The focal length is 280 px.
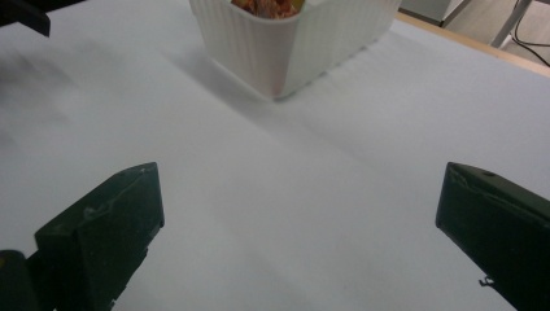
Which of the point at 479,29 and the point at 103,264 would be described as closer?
the point at 103,264

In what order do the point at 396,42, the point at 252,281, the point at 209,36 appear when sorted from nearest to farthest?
1. the point at 252,281
2. the point at 209,36
3. the point at 396,42

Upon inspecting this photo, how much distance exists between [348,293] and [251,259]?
0.225ft

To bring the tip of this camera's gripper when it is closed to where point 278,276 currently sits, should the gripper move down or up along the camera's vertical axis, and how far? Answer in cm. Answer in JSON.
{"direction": "down", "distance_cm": 7.6}

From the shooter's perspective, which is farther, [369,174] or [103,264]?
[369,174]

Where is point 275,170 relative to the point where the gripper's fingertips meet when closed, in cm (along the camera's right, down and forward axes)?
(-0.8, 0.7, 13.0)

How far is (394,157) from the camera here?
25.0cm

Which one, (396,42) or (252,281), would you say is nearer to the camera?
(252,281)

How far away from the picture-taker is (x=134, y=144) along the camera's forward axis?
0.262 metres

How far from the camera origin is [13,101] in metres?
0.297

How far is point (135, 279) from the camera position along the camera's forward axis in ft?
0.628

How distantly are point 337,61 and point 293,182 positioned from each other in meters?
0.160

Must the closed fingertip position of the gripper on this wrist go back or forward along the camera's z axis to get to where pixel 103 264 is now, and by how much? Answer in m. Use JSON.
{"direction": "back", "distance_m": 0.051}

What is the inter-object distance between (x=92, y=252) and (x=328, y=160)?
0.690ft

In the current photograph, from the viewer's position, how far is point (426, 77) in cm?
31.7

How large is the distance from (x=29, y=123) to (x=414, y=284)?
0.369m

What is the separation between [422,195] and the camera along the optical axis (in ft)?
0.743

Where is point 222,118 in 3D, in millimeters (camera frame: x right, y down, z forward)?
(-52, -36, 281)

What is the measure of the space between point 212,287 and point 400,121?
22.3cm

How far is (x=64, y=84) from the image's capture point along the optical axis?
1.026 feet

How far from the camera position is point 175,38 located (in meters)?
0.367

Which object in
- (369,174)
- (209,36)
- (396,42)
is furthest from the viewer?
(396,42)

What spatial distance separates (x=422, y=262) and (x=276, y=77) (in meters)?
0.189

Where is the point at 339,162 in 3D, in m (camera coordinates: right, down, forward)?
(0.057, 0.007, 0.247)

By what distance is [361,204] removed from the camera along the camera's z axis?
0.731 ft

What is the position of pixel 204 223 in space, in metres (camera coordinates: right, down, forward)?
(-0.053, 0.052, 0.215)

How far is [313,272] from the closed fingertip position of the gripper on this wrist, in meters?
0.111
